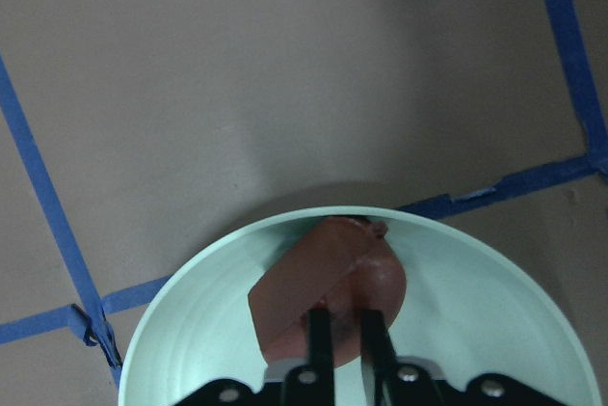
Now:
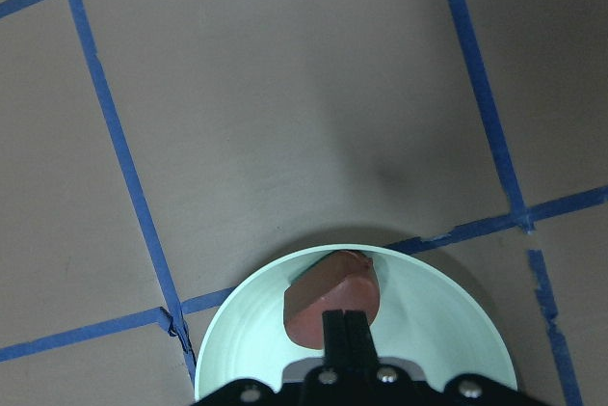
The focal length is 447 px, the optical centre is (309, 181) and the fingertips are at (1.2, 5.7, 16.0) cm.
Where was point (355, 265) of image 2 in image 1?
[359, 240]
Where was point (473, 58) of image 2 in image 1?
out of view
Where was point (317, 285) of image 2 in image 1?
[305, 272]
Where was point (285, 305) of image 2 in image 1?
[254, 300]
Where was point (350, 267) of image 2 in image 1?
[352, 243]
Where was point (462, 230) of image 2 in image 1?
[512, 181]
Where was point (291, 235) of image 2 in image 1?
[255, 196]
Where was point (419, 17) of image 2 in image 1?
out of view
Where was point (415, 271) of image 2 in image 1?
[450, 245]
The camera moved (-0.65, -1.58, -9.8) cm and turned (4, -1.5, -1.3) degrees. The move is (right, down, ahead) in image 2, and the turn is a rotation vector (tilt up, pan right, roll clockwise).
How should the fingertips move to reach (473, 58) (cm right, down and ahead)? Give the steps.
Match in image 1: out of view, so can't triangulate
Depth by eye ≈ 27.3 cm
Right of the camera = (x - centre x) · depth / focal length = (473 - 309) · 27.3 / 447 = 10.0 cm
Down from the camera = (y - centre y) · depth / focal length = (58 - 181) · 27.3 / 447 = -7.5 cm
Offset = (right, down, depth) - fingertips = (10.0, -7.5, 27.3) - (1.2, 5.7, 16.0) = (8.8, -13.2, 11.3) cm
If I closed now, would that point be between the fingertips? no
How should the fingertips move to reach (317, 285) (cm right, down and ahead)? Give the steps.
Match in image 1: (305, 272)
Lens distortion: small
With the camera's turn undone = (305, 272) rotated by (-4, 1.5, 1.3) degrees = (314, 305)
Shift in y = 305 - 285 = 20 px
Pixels from centre = 305 - 181 = 124 px
Depth = (focal length · move down - pixels from centre · move ahead) / shift = (447 · (-1.58) - 124 · (-9.8)) / 20 = (-706.26 - (-1215.2)) / 20 = 508.94 / 20 = 25.4 cm
Right of the camera = (x - centre x) · depth / focal length = (317 - 309) · 25.4 / 447 = 0.5 cm
Down from the camera = (y - centre y) · depth / focal length = (285 - 181) · 25.4 / 447 = 5.9 cm
Offset = (right, down, depth) - fingertips = (0.5, 5.9, 25.4) - (1.2, 5.7, 16.0) = (-0.7, 0.2, 9.4) cm
If I closed now, would that point be between the fingertips? no
